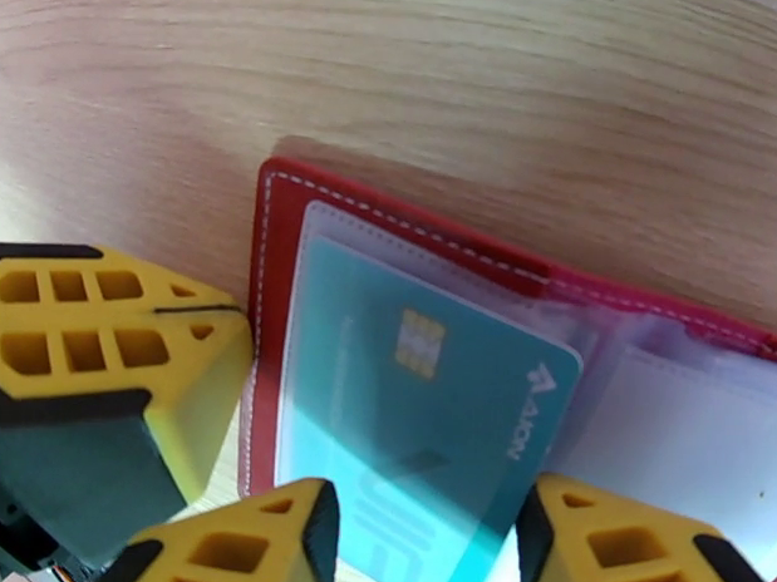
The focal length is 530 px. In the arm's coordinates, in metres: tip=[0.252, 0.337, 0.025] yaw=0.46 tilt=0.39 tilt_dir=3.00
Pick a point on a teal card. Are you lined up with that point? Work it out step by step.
Teal card: pixel (428, 395)
Spot straight below the gripper: (436, 488)
Gap right in the image: about -0.002 m
Gap up in the image: about 0.020 m
Image right, in the arm's axes = (cos(yaw), sin(yaw)) = (cos(0.46), sin(0.46)) = (0.896, 0.444)
Image up, in the arm's axes = (-sin(yaw), cos(yaw)) = (-0.444, 0.896)
Move = gap right * image right + gap up * image up = -0.002 * (0.896, 0.444) + 0.020 * (-0.444, 0.896) = (-0.011, 0.017) m
New position = tip + move = (0.252, 0.337) + (-0.011, 0.017) = (0.241, 0.354) m
Length of the move = sqrt((-0.011)^2 + 0.017^2) = 0.02025 m
Lined up (within 0.02 m)? 0.02025 >= 0.02, so no
